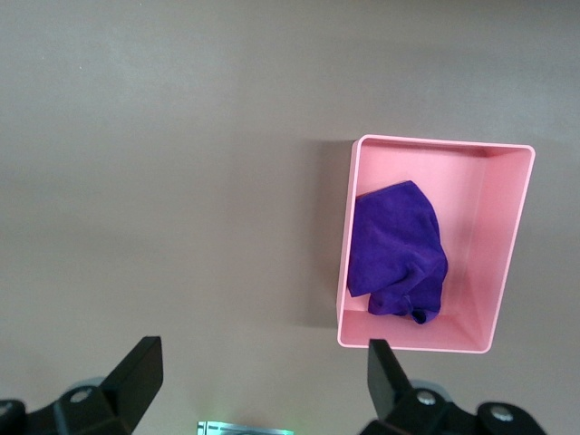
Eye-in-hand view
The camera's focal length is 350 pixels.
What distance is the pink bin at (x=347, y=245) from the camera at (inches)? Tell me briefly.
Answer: About 20.4 inches from the camera.
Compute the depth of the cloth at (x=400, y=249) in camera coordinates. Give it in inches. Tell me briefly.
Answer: 23.0 inches or so.
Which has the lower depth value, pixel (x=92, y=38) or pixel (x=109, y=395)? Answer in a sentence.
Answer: That would be pixel (x=109, y=395).
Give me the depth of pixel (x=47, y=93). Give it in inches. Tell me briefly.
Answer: Around 21.5 inches.
